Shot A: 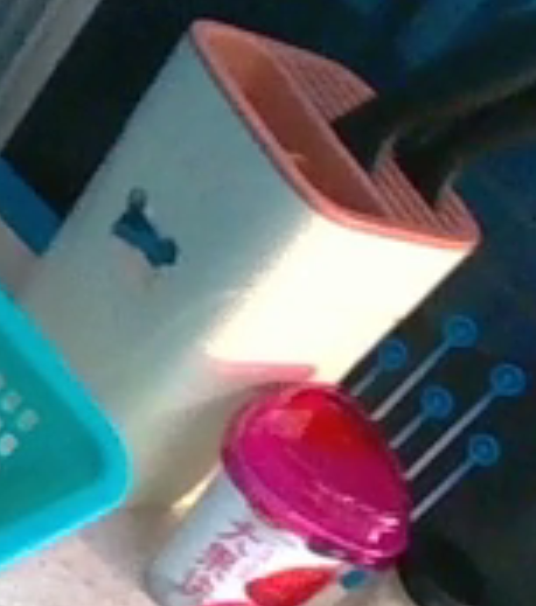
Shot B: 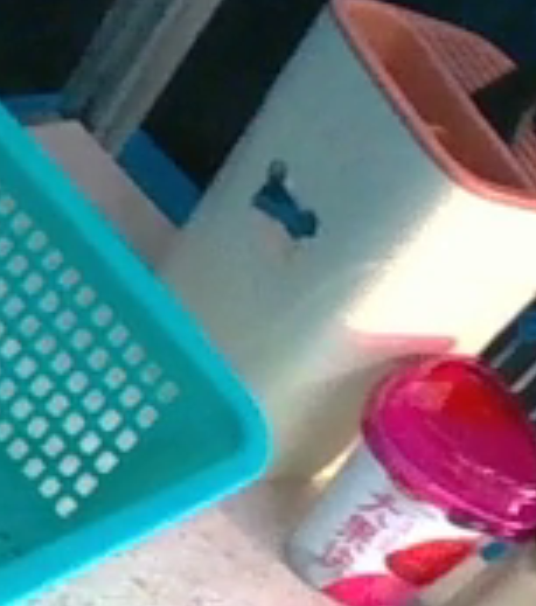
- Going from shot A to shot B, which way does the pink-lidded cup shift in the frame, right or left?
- Right
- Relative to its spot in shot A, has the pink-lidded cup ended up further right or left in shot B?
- Right
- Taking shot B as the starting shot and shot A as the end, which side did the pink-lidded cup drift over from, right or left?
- Right
